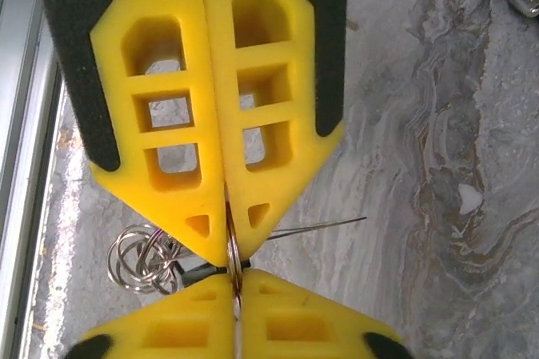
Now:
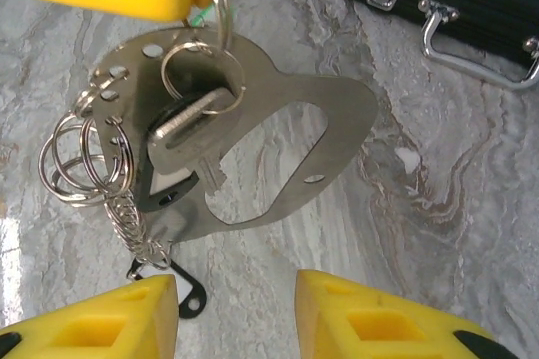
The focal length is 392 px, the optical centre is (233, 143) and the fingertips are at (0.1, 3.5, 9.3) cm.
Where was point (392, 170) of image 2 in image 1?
[446, 205]
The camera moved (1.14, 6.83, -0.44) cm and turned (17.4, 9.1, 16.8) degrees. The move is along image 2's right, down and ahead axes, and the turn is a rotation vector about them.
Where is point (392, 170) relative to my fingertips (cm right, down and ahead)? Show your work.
In image 1: (446, 205)
Lens distortion: small
Without the rotation = (446, 205) rotated by (-17.4, -9.1, -16.8) degrees = (409, 267)
Shift in y = 267 − 170 = 97 px
Pixels from centre = 267 − 143 = 124 px
Depth = (focal length × move down − pixels from centre × move ahead) ÷ shift = (392 × 6.83 − 124 × (-0.44)) ÷ 97 = (2677.36 − (-54.56)) ÷ 97 = 2731.92 ÷ 97 = 28.2 cm
Right of the camera = (x − centre x) × depth ÷ focal length = (392 − 233) × 28.2 ÷ 392 = 11.4 cm
Down from the camera = (y − centre y) × depth ÷ focal length = (170 − 143) × 28.2 ÷ 392 = 1.9 cm
From the fingertips = (right, down, depth) − fingertips = (11.4, 1.9, 28.2) − (0.1, 3.5, 9.3) = (11.3, -1.6, 18.9) cm
Is that point where the fingertips would close? no
